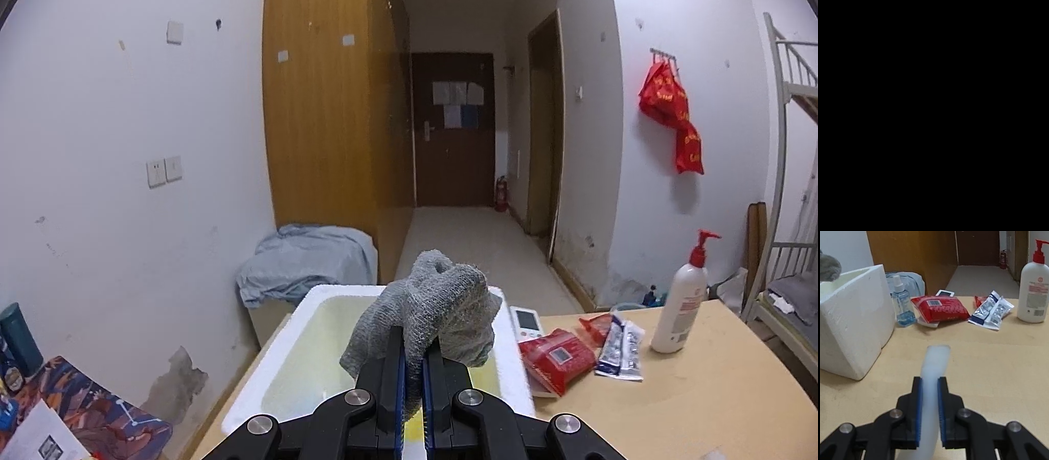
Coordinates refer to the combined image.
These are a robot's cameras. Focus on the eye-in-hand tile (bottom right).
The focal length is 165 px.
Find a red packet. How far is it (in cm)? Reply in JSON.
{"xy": [942, 311], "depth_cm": 35.4}
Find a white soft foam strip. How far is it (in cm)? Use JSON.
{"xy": [933, 371], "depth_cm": 11.9}
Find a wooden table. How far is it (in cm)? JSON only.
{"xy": [1009, 371], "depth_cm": 25.0}
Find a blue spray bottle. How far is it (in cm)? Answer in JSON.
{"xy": [903, 307], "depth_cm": 38.2}
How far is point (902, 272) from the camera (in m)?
1.626
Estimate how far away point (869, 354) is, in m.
0.295
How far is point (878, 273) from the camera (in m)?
0.295
